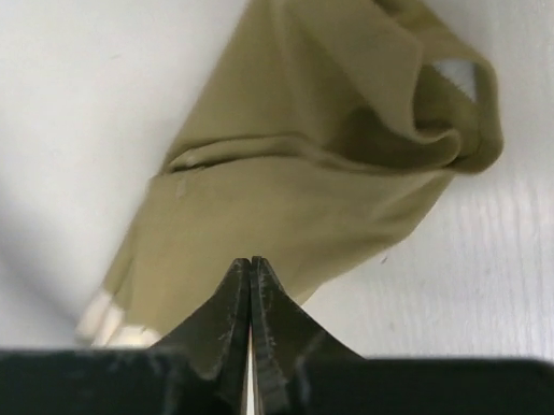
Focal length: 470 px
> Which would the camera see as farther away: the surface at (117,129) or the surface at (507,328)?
Looks like the surface at (117,129).
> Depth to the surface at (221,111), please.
Estimated at 185 millimeters.
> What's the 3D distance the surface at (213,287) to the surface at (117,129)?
The distance is about 88 millimeters.
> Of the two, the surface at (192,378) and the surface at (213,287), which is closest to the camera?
The surface at (192,378), it seems.
